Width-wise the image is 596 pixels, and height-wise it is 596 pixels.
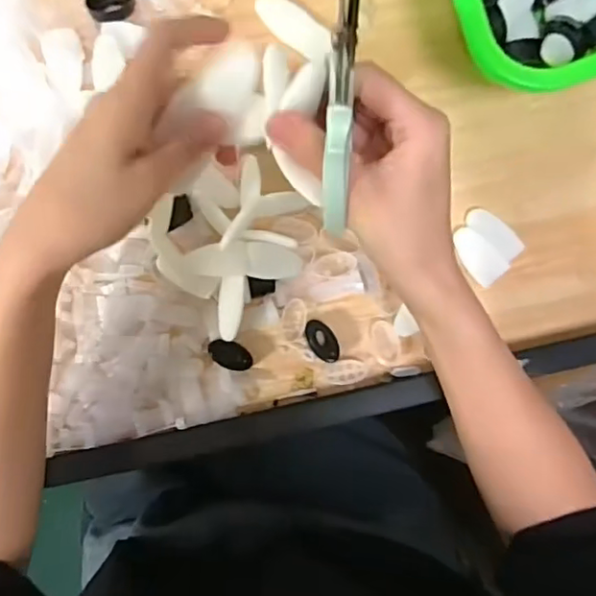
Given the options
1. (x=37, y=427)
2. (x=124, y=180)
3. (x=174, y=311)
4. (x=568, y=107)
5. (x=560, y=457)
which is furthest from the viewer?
(x=568, y=107)

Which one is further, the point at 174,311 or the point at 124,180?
the point at 174,311

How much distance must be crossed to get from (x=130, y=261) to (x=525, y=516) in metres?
0.32

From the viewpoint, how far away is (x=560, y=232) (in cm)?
46.8

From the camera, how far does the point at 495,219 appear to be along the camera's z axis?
1.473 ft

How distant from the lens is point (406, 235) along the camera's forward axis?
0.32 metres

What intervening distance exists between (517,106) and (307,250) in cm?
18.9

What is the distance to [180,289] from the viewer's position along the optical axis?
420 millimetres

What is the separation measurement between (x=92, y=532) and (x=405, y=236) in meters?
0.39

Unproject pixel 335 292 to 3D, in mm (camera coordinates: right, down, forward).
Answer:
(26, -3, 446)

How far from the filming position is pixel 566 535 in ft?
1.20

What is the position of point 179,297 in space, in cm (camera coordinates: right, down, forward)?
(-8.6, 0.0, 42.2)

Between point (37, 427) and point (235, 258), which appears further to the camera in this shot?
point (235, 258)

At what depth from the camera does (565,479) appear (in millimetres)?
371

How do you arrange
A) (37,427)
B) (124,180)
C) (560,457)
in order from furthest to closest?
(560,457)
(37,427)
(124,180)

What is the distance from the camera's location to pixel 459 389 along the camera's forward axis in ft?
1.21

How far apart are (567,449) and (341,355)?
0.511 feet

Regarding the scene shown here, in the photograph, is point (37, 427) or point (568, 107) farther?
point (568, 107)

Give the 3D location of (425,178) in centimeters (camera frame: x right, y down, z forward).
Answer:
(6.2, -5.8, 31.4)

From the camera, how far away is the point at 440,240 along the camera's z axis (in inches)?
12.91

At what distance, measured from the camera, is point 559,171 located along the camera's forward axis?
1.573 feet

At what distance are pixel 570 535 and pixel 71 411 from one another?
0.33 m

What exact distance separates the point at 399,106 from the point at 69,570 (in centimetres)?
56.7
